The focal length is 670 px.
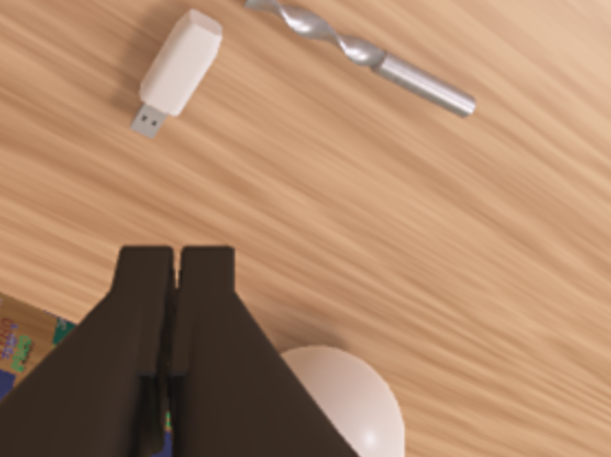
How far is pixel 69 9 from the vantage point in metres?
0.18

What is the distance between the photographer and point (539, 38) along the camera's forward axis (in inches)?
8.34

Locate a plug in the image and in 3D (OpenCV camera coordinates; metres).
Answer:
[176,71], at (-0.038, -0.046, 0.189)

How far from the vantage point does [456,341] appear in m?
0.30

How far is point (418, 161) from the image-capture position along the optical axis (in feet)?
0.78

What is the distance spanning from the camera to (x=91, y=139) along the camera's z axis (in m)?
0.21

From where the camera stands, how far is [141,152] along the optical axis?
22.1 centimetres
